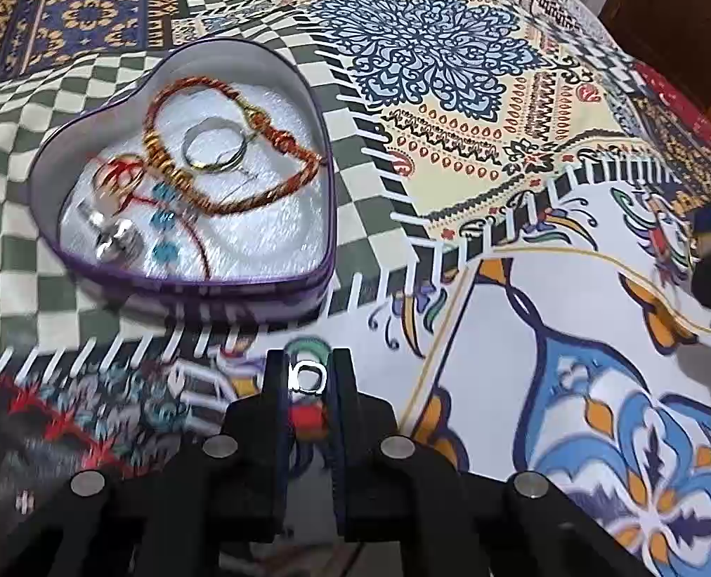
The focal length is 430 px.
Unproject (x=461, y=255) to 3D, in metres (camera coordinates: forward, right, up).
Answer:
(0.146, 0.037, 0.011)

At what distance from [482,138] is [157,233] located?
0.14 m

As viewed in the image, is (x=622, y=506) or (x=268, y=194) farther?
(x=268, y=194)

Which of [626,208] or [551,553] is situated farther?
[626,208]

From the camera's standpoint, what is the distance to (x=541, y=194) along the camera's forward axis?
0.477 ft

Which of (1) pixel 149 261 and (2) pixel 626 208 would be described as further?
(2) pixel 626 208

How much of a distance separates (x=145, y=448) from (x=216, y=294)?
4.9cm

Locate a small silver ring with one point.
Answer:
[308,377]

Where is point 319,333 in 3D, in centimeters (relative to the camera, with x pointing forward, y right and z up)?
(13.5, -1.1, -1.4)

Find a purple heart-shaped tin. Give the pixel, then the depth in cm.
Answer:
(199, 288), 10.7 cm

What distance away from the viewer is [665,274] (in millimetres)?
124

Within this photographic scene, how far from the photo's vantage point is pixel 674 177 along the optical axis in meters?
0.17

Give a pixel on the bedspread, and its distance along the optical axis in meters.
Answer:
(452, 36), 0.211 meters

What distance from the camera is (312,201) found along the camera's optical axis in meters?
0.12

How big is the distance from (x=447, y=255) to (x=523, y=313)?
37 mm

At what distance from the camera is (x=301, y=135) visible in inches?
5.13

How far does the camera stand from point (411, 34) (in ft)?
0.68

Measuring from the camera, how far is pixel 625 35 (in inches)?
56.55

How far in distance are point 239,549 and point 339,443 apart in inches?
1.73

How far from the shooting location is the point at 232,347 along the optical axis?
0.13 metres
